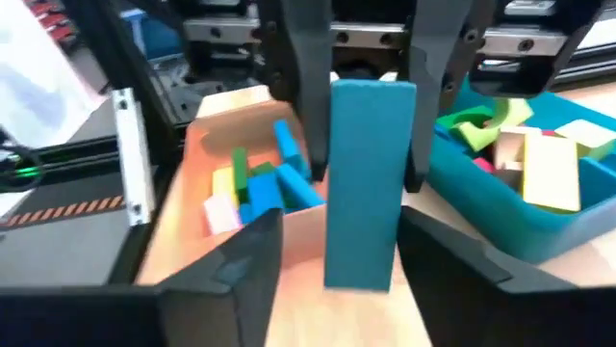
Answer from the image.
[request] Ignore everything else; how wide is the long blue block (m)?
[reply] about 0.023 meters
[request] camera to the long blue block distance pls
Give it in m.
[reply] about 0.100 meters
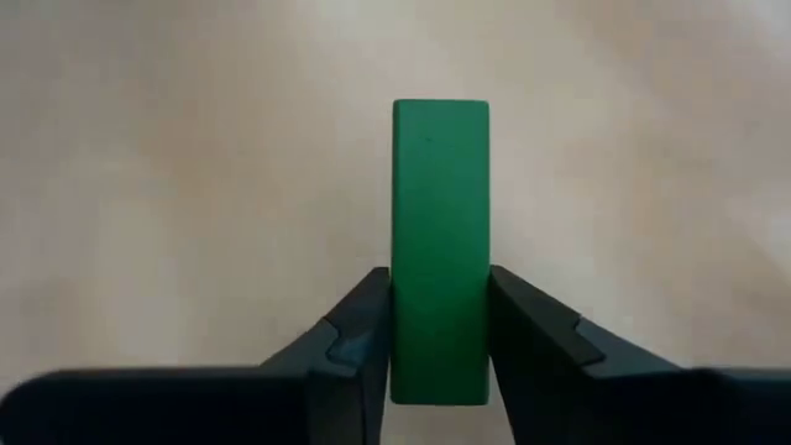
[request] Ignore everything else; how wide is the long green block (m)?
[reply] about 0.023 meters
[request] camera to the long green block distance pls
Give it in m.
[reply] about 0.095 meters
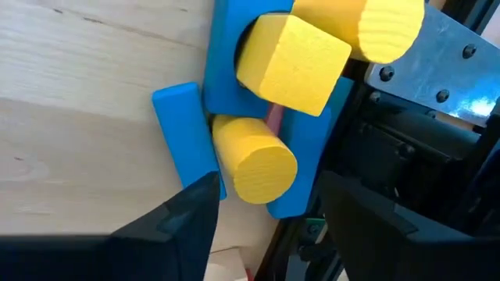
[request] Ignore everything else; how wide is the smooth yellow cylinder (m)?
[reply] about 0.031 meters
[request] camera to the flat blue block distance pls
Give it in m.
[reply] about 0.146 meters
